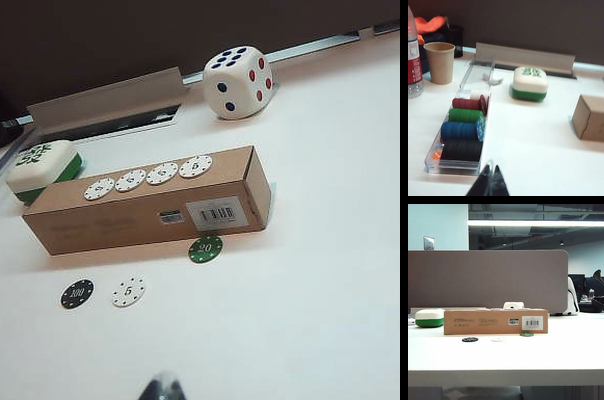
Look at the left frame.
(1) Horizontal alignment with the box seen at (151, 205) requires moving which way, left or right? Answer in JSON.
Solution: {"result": "left"}
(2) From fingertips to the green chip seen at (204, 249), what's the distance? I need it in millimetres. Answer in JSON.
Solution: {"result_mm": 409}
